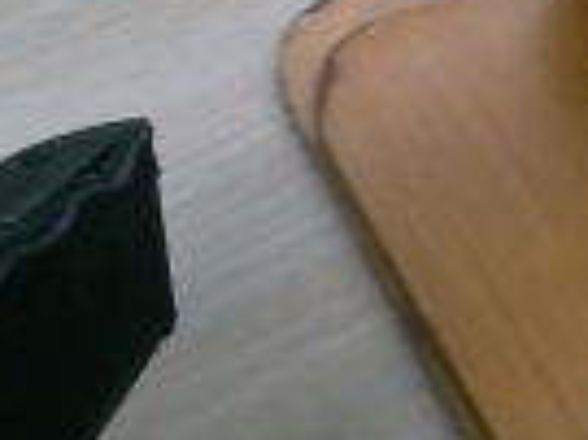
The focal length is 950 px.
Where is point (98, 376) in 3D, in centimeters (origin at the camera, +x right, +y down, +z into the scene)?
(-1.5, 1.2, 8.4)

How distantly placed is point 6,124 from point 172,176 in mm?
24

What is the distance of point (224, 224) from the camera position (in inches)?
5.29

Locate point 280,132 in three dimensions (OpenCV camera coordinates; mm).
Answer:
(-1, -12, 139)

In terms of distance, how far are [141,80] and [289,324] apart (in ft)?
0.139

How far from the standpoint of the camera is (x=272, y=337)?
0.420 ft

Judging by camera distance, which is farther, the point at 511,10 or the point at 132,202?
the point at 511,10

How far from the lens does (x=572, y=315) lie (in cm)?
11.5

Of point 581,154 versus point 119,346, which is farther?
point 581,154

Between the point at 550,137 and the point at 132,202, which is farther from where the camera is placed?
the point at 550,137

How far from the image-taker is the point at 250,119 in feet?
0.458

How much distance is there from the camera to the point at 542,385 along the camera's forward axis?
0.370 feet

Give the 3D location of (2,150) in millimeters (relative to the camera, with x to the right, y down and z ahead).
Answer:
(-38, -10, 141)

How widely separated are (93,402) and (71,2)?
0.082 meters

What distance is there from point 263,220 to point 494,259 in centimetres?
3.3

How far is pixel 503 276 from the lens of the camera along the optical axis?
11.8cm

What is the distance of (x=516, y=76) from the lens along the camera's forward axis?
0.424ft

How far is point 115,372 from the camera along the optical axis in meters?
0.086

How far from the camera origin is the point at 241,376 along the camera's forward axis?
4.99 inches

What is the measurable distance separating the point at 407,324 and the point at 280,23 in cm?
5.0
